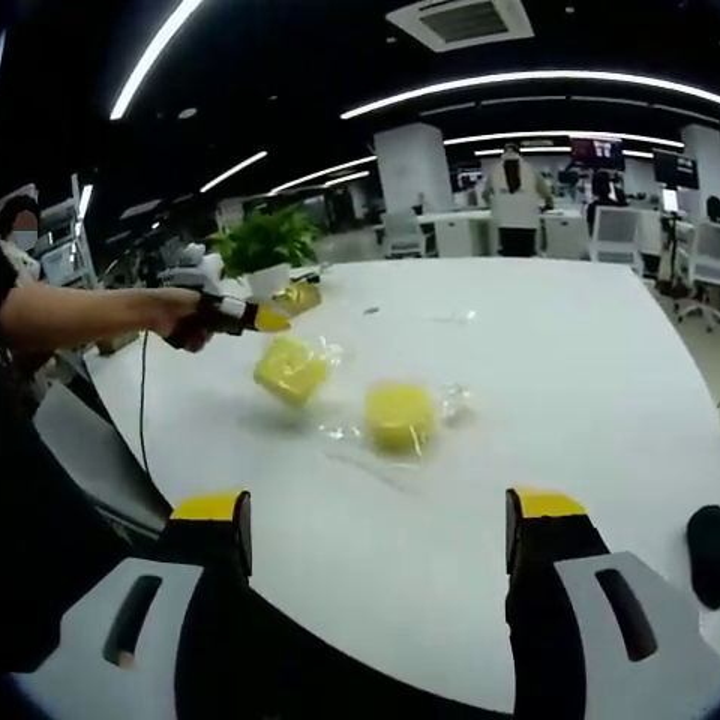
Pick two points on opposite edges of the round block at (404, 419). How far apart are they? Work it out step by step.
Real span ≈ 8.0 cm
Edge pixels: (365, 419), (435, 419)
Apparent span = 435 - 365 = 70 px
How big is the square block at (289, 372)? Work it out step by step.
Real span ≈ 8.6 cm
Edge pixels: (275, 395), (309, 344)
Apparent span = √((309 - 275)² + (395 - 344)²) = 61 px
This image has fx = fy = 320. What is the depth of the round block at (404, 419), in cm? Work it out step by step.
Distance = focal length · real span / apparent span = 320 · 8.0 / 70 = 36.6 cm
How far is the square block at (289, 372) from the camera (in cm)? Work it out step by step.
Distance = focal length · real span / apparent span = 320 · 8.6 / 61 = 45.1 cm
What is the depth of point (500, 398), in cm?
39.1
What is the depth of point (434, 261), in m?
1.212
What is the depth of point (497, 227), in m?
2.639
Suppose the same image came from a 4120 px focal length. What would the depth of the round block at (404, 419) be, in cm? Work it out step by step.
Distance = focal length · real span / apparent span = 4120 · 8.0 / 70 = 470.9 cm
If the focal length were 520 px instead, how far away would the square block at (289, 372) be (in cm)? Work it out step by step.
Distance = focal length · real span / apparent span = 520 · 8.6 / 61 = 73.3 cm
